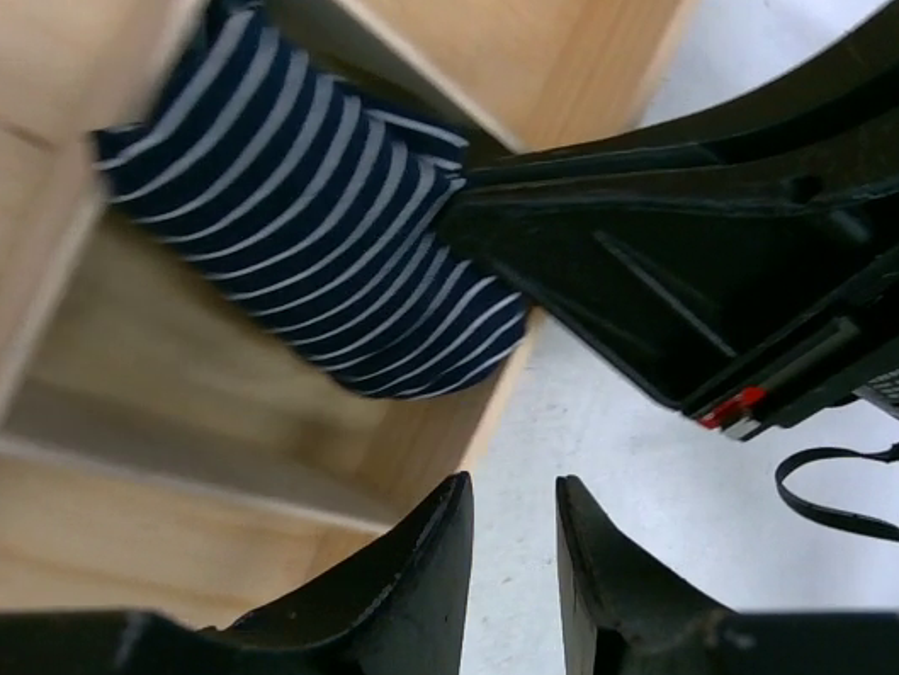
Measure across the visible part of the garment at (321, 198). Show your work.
True span ≈ 9.7 cm
Opposite edges: (171, 75), (509, 352)
Apparent span = sqrt((509 - 171)^2 + (352 - 75)^2) = 437 px
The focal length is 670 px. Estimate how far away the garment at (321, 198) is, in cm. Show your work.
Distance from the camera = focal length * true span / apparent span = 670 * 9.7 / 437 = 14.9 cm
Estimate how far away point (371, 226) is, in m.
0.146
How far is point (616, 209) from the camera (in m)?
0.148
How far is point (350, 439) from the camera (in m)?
0.222
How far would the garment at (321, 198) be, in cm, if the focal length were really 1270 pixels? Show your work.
Distance from the camera = focal length * true span / apparent span = 1270 * 9.7 / 437 = 28.2 cm
